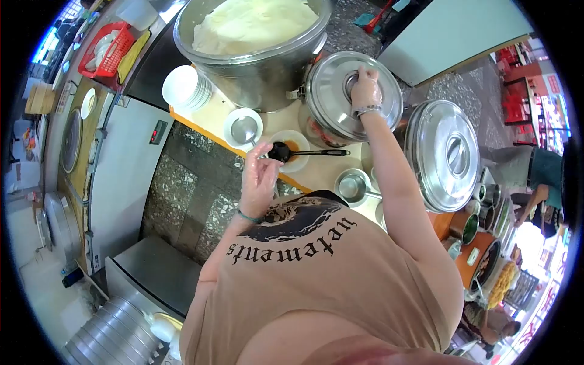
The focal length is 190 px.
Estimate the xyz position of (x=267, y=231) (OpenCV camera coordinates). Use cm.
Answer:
(-3.8, 7.1, 28.5)

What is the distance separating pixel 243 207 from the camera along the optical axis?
33.8 centimetres

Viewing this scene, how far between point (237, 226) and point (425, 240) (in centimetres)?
32.7

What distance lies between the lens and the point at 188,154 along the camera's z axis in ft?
4.526

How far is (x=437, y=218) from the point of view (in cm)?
75.4

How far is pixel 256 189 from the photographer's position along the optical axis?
0.323 m

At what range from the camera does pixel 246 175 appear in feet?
1.091

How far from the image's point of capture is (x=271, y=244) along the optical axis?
0.256m

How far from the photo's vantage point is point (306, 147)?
29.63 inches

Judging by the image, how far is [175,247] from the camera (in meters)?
1.408

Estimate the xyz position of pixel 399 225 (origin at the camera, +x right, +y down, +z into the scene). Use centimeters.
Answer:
(18.2, 6.7, 27.3)

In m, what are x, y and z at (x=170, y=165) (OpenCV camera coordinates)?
(-1.056, -0.177, 1.381)

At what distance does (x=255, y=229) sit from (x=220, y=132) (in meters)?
0.612

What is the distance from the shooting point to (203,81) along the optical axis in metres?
0.608

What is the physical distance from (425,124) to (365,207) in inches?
19.01

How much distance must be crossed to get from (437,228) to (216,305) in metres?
1.064
